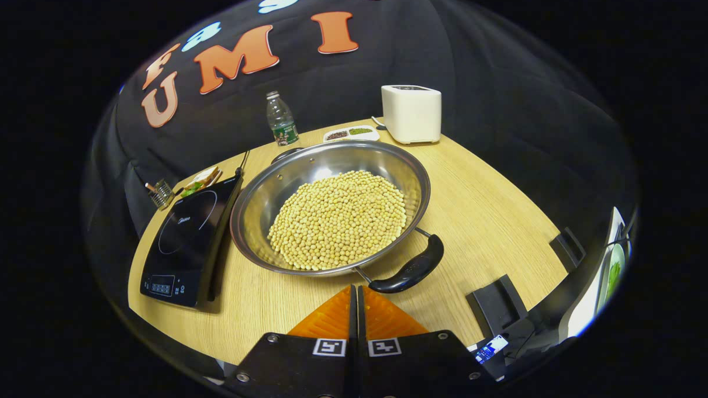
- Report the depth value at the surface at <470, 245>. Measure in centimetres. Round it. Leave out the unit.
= 20
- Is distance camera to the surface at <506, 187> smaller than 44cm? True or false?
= true
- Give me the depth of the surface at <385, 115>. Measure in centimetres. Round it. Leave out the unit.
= 51
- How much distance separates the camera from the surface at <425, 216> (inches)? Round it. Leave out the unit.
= 10
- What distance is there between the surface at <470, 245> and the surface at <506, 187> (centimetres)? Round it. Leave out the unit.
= 18
